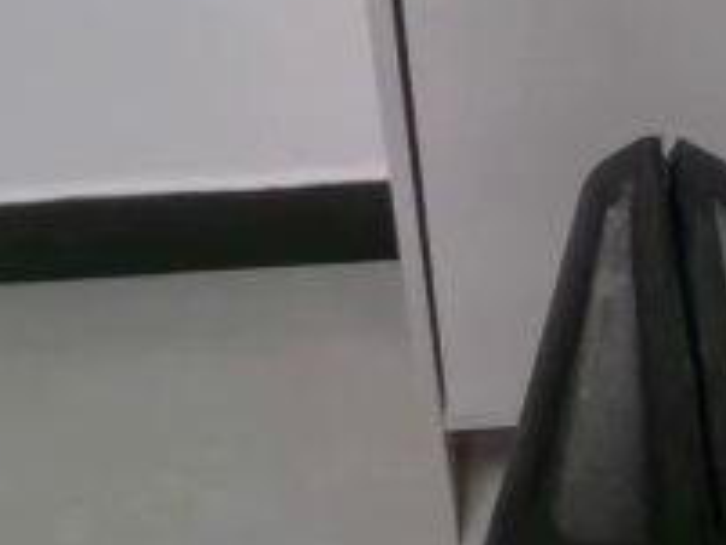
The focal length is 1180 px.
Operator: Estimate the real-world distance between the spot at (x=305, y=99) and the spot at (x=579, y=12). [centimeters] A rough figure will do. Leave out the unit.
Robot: 44
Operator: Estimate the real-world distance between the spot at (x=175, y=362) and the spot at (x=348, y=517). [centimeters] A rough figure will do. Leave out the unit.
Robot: 20
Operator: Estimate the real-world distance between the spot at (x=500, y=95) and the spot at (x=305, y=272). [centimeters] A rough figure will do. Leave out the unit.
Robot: 51
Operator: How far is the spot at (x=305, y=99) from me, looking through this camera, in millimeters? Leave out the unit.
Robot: 880
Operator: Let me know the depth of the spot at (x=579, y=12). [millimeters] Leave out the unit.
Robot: 459
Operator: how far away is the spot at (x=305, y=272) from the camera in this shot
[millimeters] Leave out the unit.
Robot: 983
